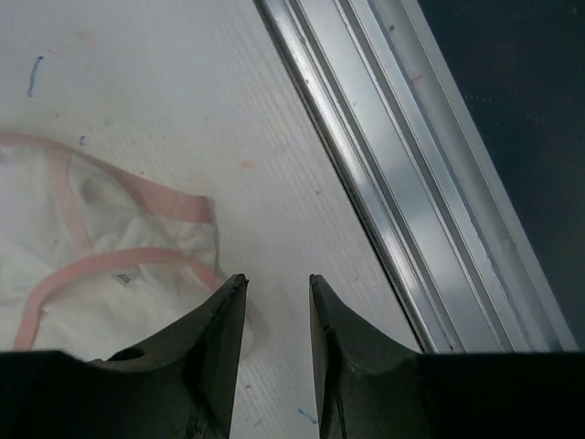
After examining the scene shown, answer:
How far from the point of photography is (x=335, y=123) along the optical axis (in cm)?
21.8

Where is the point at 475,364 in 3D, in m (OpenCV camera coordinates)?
(0.017, 0.014, 0.034)

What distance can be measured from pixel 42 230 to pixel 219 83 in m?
0.133

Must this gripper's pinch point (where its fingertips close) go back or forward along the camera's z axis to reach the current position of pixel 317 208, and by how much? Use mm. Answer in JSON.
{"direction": "forward", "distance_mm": 71}

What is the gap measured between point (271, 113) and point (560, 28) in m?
0.197

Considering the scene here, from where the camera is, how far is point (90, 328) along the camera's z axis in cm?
20.2

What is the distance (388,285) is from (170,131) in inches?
6.41

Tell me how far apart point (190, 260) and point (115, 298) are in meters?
0.048

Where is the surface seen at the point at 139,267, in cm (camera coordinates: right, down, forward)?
(-9.1, 2.6, 20.2)

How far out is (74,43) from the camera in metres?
0.205

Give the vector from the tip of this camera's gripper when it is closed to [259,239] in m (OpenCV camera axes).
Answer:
(-0.016, -0.014, 0.067)

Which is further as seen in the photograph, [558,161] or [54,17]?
[558,161]

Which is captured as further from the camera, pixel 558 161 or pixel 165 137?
pixel 558 161

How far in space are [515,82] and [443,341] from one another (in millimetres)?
173

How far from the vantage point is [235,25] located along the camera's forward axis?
21.5cm

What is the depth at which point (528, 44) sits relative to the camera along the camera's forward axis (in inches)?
8.98

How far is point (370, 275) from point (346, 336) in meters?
0.143

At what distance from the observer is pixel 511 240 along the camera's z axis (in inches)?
8.96

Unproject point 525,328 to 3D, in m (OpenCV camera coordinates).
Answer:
(0.148, 0.069, 0.229)

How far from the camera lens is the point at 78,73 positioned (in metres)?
0.205

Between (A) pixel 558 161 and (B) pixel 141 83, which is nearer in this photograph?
(B) pixel 141 83

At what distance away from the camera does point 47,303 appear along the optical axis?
0.651ft

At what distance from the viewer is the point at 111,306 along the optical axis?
8.03 inches

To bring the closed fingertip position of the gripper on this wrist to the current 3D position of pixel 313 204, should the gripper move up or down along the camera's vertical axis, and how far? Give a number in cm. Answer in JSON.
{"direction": "up", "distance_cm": 3.5}

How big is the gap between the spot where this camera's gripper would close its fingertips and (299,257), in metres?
0.070
